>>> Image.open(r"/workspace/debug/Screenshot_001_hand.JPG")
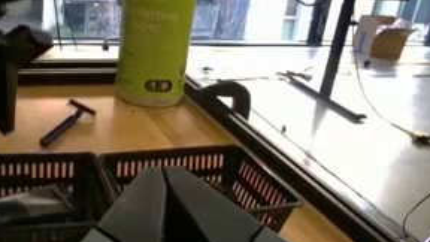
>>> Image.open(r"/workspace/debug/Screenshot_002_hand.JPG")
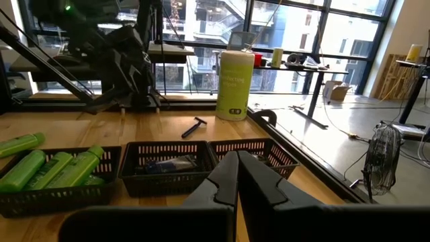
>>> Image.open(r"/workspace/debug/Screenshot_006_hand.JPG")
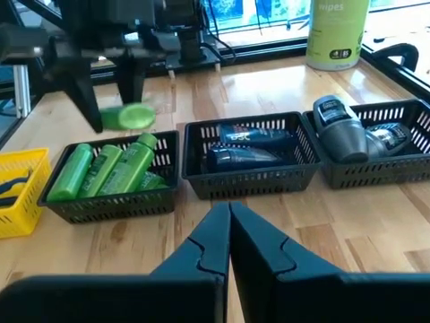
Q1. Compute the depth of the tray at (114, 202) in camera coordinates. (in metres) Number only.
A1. 0.31

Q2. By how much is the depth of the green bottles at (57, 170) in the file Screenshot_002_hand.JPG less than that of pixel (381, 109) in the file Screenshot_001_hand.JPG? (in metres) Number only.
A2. 3.13

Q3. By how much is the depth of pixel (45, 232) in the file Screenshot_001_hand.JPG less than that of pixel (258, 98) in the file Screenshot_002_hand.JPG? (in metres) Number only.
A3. 3.52

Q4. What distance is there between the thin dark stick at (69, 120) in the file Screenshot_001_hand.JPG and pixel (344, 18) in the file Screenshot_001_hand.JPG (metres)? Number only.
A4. 2.89

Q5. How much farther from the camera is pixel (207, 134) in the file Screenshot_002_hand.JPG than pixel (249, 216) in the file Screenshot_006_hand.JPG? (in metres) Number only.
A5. 0.51

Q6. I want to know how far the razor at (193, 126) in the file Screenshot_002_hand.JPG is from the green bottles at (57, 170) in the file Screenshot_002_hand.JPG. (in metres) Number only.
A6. 0.34

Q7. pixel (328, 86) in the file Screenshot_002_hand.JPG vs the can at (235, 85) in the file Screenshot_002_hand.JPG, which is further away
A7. pixel (328, 86) in the file Screenshot_002_hand.JPG

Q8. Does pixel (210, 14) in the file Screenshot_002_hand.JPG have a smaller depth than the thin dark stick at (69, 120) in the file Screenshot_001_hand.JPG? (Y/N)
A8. N

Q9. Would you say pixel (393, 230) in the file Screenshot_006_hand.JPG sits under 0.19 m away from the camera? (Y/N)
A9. N

